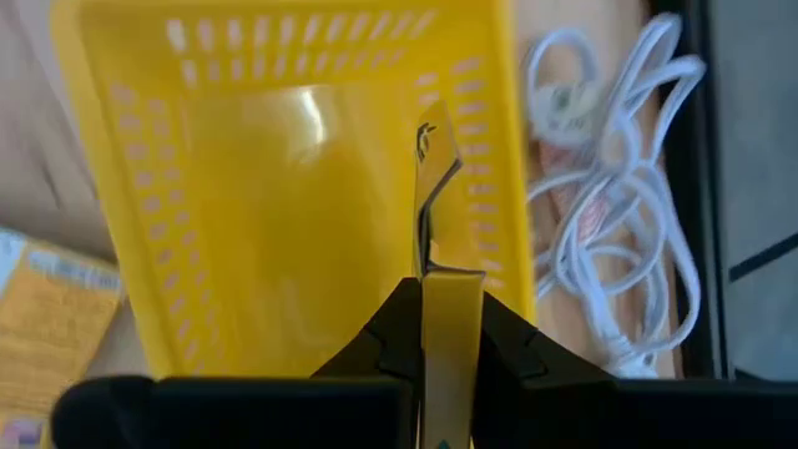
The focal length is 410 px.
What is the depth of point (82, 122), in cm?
8.6
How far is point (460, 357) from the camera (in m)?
0.070
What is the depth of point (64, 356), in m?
0.128
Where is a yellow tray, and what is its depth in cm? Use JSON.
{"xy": [251, 100], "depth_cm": 14.2}
